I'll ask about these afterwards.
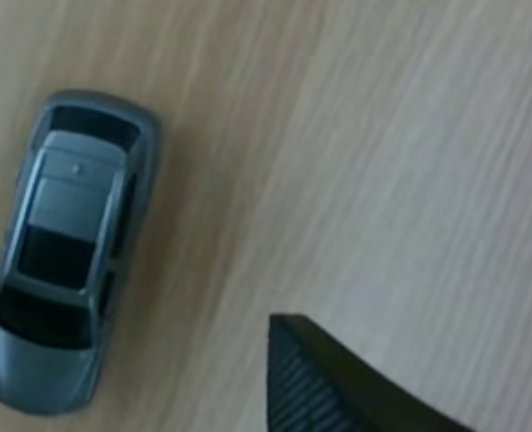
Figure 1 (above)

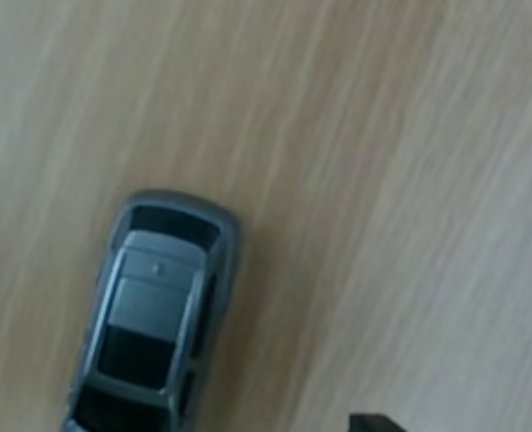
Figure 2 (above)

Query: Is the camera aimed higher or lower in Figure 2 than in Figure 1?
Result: higher
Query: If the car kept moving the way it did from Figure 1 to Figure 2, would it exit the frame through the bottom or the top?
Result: the bottom
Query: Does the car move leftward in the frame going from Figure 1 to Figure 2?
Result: no
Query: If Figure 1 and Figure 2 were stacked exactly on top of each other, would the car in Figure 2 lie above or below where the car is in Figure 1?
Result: below
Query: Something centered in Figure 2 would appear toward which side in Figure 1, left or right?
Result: left
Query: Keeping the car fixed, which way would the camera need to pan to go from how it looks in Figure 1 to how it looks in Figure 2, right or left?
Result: left
